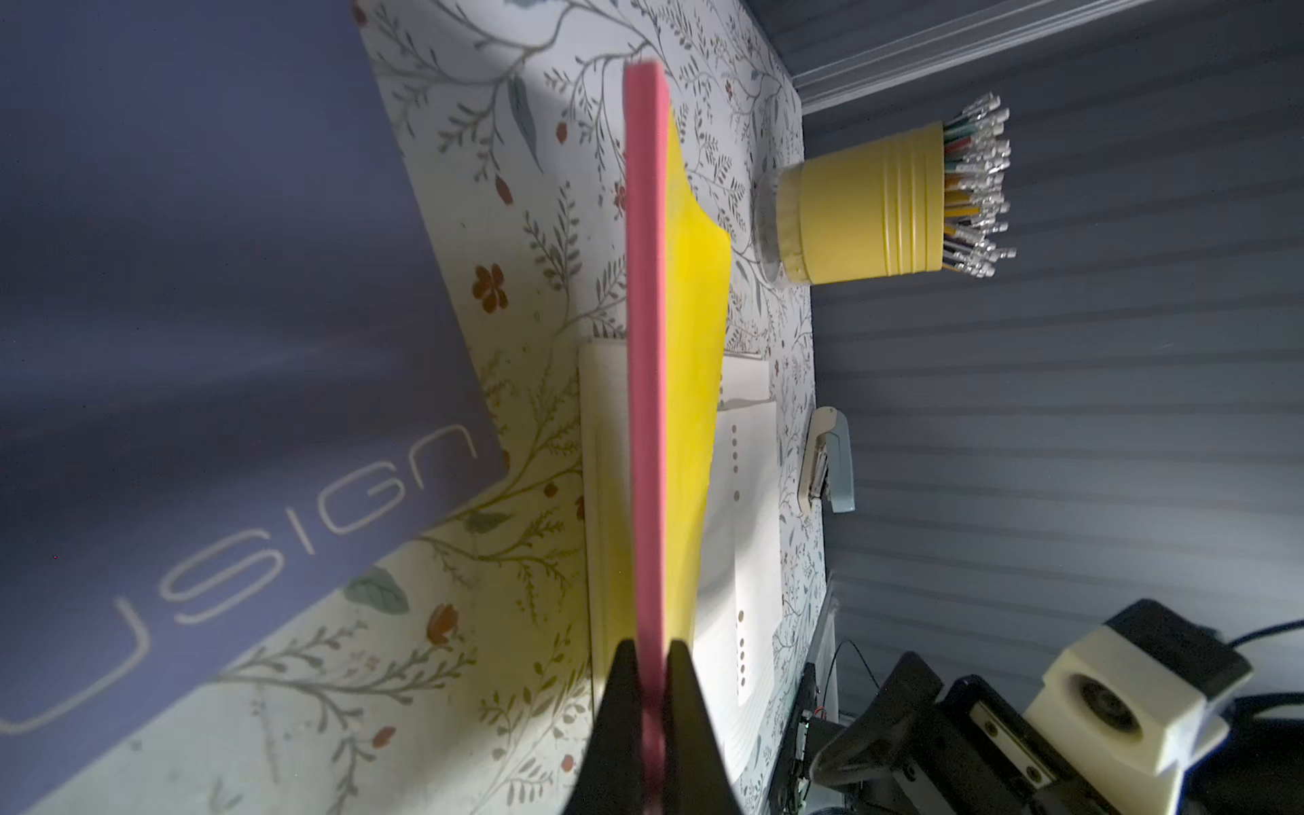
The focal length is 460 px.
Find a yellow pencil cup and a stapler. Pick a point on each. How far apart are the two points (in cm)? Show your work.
Yellow pencil cup: pixel (853, 216), depth: about 39.4 cm
Stapler: pixel (826, 482), depth: about 60.8 cm
Gap in the image plane: about 25.5 cm
Depth gap = 60.8 - 39.4 = 21.4 cm
Total distance = sqrt(gap in the image plane^2 + depth gap^2) = sqrt(25.5^2 + 21.4^2) = 33.3 cm
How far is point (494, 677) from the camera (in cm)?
16.9
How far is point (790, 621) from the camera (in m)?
0.56
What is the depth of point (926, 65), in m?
0.61
